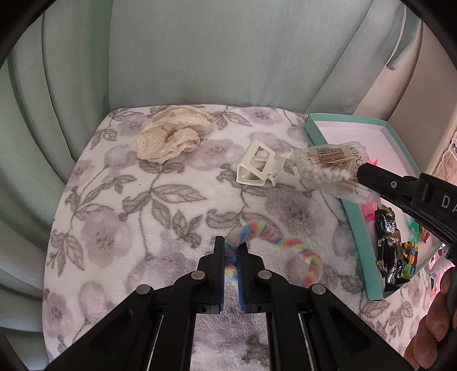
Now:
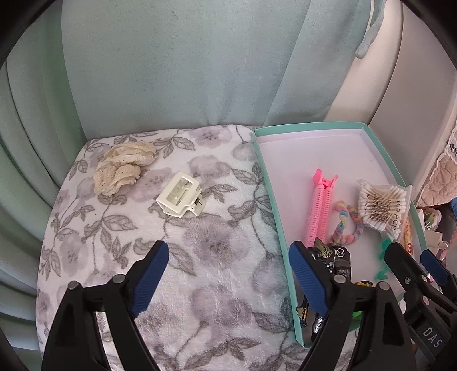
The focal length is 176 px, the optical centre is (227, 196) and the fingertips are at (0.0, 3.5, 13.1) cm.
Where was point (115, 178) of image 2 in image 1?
[177, 140]
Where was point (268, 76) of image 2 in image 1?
[319, 71]
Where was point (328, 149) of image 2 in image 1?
[362, 139]
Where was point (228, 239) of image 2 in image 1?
[307, 208]
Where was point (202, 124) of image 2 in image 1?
[252, 103]
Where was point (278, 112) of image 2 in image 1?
[321, 103]
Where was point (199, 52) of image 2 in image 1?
[267, 34]
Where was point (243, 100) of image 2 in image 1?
[294, 88]
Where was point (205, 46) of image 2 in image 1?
[274, 31]
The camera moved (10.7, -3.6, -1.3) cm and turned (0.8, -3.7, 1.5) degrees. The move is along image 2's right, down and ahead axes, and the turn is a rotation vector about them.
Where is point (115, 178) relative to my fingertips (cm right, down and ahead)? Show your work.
Same point in image 1: (177, 140)
Lens distortion: too large to triangulate
Depth by eye ≈ 20.1 cm
Right of the camera ≈ -15.1 cm
Down from the camera ≈ -2.4 cm
From the fingertips = (right, down, depth) − fingertips = (-15.1, -2.4, 20.1) − (0.0, 3.5, 13.1) = (-15.1, -5.9, 7.0) cm
Would the fingertips close on that exact spot? no
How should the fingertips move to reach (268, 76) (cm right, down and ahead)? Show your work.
Same point in image 1: (319, 71)
Lens distortion: too large to triangulate
Depth by eye ≈ 22.3 cm
Right of the camera ≈ 6.5 cm
Down from the camera ≈ -18.7 cm
From the fingertips = (right, down, depth) − fingertips = (6.5, -18.7, 22.3) − (0.0, 3.5, 13.1) = (6.5, -22.2, 9.2) cm
Would the fingertips close on that exact spot? no
